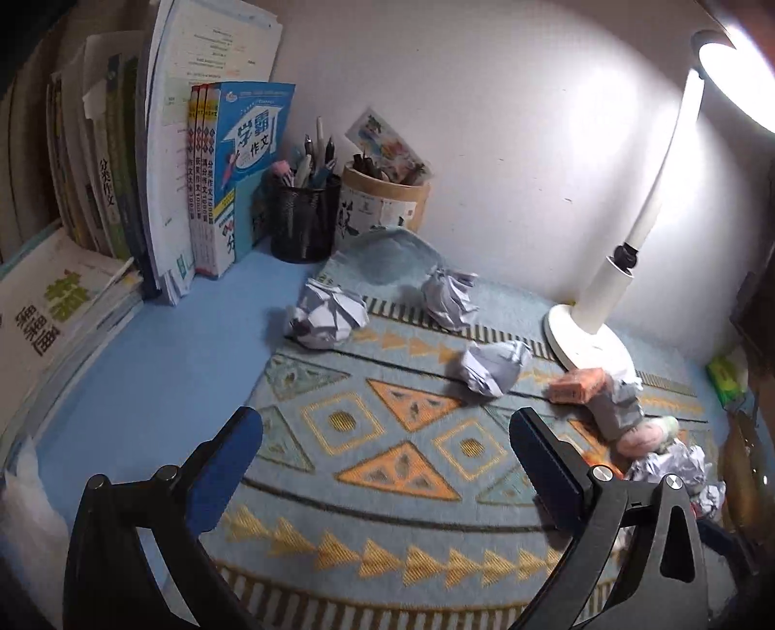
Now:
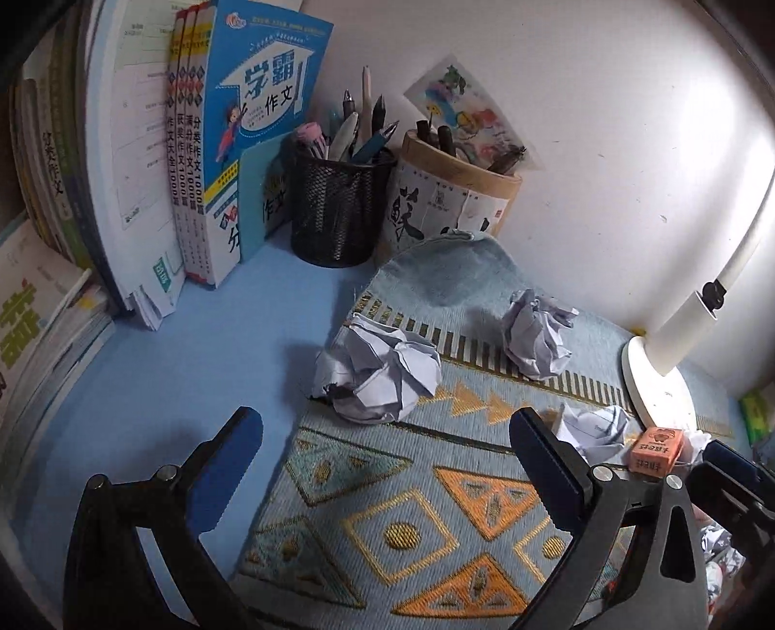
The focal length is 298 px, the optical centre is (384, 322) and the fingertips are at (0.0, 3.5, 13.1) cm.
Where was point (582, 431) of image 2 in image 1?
[486, 359]
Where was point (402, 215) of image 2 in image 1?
[345, 221]
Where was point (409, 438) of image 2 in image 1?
[349, 361]
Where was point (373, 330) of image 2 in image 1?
[320, 287]
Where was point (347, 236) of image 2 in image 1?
[310, 240]
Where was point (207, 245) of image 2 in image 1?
[213, 246]
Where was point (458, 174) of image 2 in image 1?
[375, 188]
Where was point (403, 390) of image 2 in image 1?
[338, 318]
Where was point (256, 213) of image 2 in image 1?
[246, 227]
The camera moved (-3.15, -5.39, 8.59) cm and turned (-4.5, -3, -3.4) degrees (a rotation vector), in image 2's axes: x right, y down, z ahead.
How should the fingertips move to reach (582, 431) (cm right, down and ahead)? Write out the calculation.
In image 1: (486, 359)
Lens distortion: too large to triangulate
Depth by eye ≈ 15.4 cm
Right of the camera ≈ 13.1 cm
Down from the camera ≈ 7.1 cm
From the fingertips = (right, down, depth) − fingertips = (13.1, 7.1, 15.4) − (0.0, 3.5, 13.1) = (13.1, 3.6, 2.3) cm
Between the fingers? no
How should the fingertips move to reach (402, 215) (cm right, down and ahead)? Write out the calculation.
In image 1: (345, 221)
Lens distortion: too large to triangulate
Depth by eye ≈ 20.0 cm
Right of the camera ≈ 1.3 cm
Down from the camera ≈ -7.5 cm
From the fingertips = (right, down, depth) − fingertips = (1.3, -7.5, 20.0) − (0.0, 3.5, 13.1) = (1.3, -11.0, 6.9) cm
Between the fingers? no
